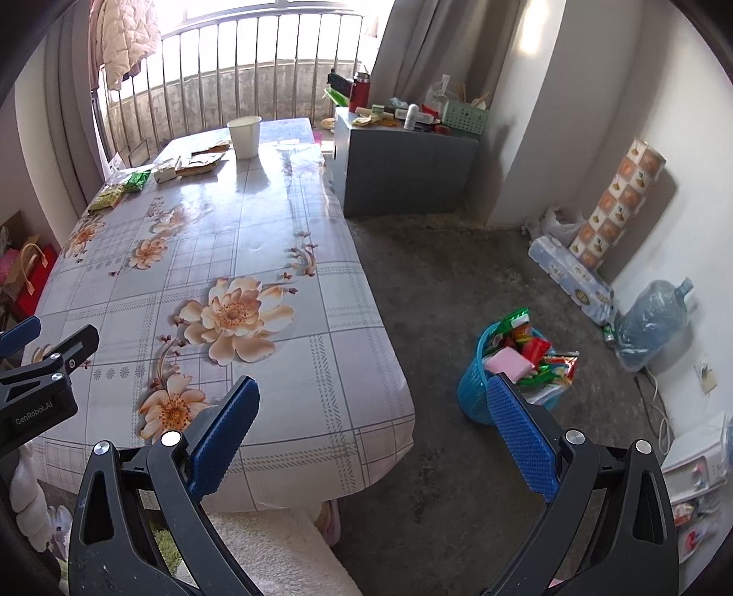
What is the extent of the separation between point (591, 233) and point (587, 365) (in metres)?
0.627

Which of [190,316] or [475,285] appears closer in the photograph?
[190,316]

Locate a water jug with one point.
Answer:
(651, 321)

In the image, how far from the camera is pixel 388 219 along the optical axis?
3.970 feet

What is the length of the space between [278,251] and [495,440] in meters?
0.734

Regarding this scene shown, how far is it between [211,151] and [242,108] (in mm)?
1762

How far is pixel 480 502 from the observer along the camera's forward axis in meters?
0.563

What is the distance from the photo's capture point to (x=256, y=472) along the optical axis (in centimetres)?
19.0

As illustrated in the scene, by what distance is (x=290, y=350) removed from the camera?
0.260 m

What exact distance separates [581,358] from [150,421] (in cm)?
125.5

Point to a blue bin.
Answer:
(481, 394)

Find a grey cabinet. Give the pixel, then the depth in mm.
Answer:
[403,170], 1052 mm

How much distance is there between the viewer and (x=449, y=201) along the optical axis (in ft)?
4.057

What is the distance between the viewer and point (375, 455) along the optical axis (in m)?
0.222

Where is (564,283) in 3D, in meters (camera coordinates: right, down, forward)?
(0.878, -0.084, 1.089)

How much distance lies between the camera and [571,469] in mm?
49

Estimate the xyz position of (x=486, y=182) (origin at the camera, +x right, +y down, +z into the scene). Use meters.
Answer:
(0.541, -0.577, 1.206)

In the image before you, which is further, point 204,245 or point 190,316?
point 204,245

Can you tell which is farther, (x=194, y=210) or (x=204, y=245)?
(x=194, y=210)

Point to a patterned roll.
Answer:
(614, 206)

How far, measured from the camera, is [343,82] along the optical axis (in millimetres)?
1308
